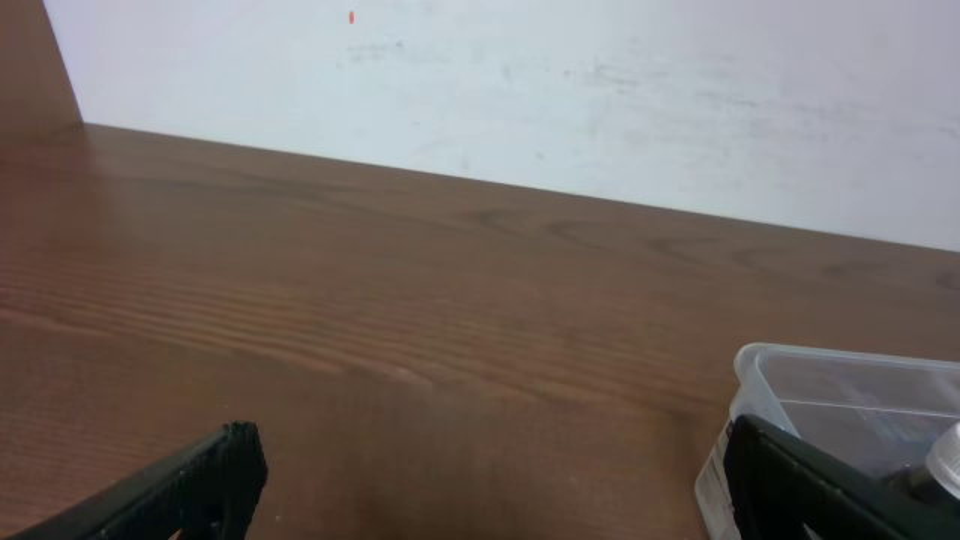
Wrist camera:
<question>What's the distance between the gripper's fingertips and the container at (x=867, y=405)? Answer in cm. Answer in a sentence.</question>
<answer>The gap is 27 centimetres.</answer>
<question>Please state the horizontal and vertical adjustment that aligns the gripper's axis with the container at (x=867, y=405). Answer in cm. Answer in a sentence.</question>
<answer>The gripper should go 21 centimetres right and 11 centimetres down.</answer>
